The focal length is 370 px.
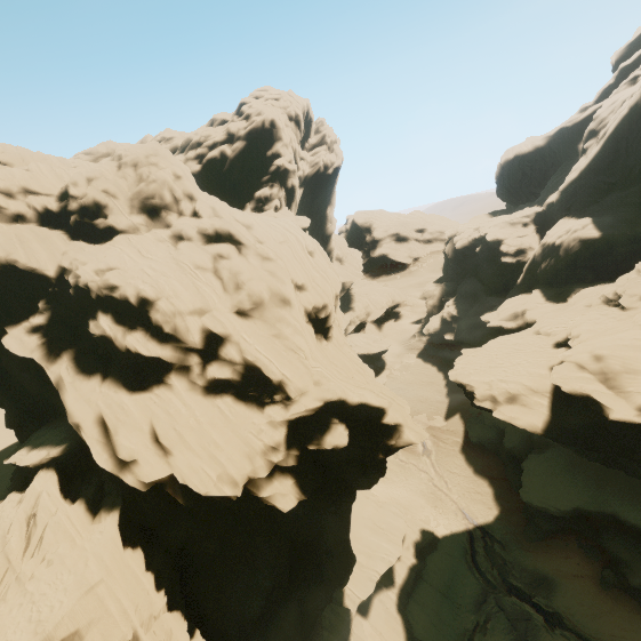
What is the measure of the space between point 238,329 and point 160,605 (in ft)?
55.0

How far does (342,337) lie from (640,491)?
2933 cm

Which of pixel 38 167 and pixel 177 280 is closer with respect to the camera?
pixel 177 280

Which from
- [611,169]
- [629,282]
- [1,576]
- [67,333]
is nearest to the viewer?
[1,576]

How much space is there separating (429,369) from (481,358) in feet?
79.1

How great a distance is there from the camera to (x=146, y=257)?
31347mm

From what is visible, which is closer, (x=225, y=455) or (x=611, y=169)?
(x=225, y=455)

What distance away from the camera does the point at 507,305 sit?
51539 millimetres

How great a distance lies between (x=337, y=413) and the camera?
25693mm

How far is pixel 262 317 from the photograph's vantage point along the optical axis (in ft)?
95.6

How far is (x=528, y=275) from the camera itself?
5316cm

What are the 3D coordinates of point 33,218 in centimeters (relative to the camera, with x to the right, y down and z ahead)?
(-2633, -940, 3387)

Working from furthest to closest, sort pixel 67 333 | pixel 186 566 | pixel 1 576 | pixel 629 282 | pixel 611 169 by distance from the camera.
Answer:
1. pixel 611 169
2. pixel 629 282
3. pixel 67 333
4. pixel 186 566
5. pixel 1 576

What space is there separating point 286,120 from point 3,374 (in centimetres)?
4462

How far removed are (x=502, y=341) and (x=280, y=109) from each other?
43.2m

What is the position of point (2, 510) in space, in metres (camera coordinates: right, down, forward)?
(-18.48, 11.00, 22.04)

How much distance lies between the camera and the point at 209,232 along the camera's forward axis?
107ft

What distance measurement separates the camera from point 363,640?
29.9 metres

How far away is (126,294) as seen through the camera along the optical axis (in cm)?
2762

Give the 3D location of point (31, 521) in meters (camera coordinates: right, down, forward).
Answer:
(-15.83, 10.98, 20.73)

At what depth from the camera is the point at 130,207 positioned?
34466mm

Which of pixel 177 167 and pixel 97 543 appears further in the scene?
pixel 177 167

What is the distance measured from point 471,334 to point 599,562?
3172 cm
